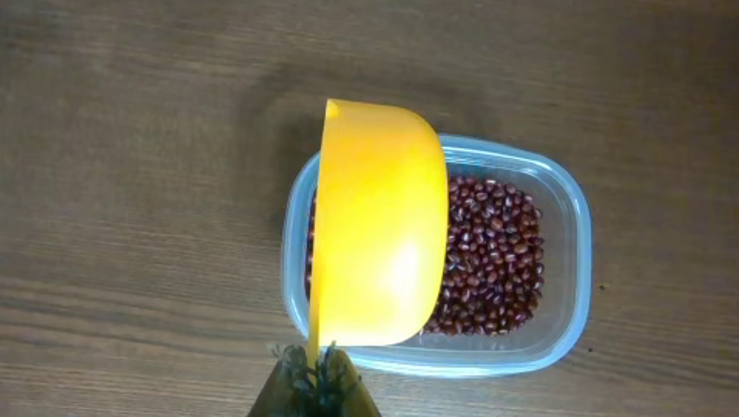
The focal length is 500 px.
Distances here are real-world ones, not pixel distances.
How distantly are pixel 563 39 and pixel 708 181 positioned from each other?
14.8 centimetres

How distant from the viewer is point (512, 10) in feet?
1.195

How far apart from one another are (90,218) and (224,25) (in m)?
0.150

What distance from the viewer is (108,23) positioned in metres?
0.303

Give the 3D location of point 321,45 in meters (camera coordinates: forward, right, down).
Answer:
(0.332, -0.032, -0.110)

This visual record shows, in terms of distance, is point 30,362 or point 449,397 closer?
point 30,362

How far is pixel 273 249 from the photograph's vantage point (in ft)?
1.033

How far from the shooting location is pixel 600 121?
14.61 inches

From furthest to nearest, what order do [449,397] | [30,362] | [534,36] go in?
[534,36], [449,397], [30,362]

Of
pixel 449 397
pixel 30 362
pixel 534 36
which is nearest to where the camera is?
pixel 30 362

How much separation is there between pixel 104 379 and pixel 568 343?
0.262 m

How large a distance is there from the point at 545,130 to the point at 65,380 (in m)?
0.349

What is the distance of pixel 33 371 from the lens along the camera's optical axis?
27.9cm

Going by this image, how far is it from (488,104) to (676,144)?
0.146m

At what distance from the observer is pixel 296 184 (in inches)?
9.82

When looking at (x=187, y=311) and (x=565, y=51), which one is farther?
(x=565, y=51)

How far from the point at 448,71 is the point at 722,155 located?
0.708 ft

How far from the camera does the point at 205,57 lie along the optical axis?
31.4cm

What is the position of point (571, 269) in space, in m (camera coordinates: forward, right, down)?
(0.279, 0.107, 0.032)

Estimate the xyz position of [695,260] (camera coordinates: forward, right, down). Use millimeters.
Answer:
(377, 229, 36)

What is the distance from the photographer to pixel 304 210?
0.816 ft

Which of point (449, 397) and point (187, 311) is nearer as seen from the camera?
point (187, 311)

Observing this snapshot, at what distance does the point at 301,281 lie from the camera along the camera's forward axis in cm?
24.7
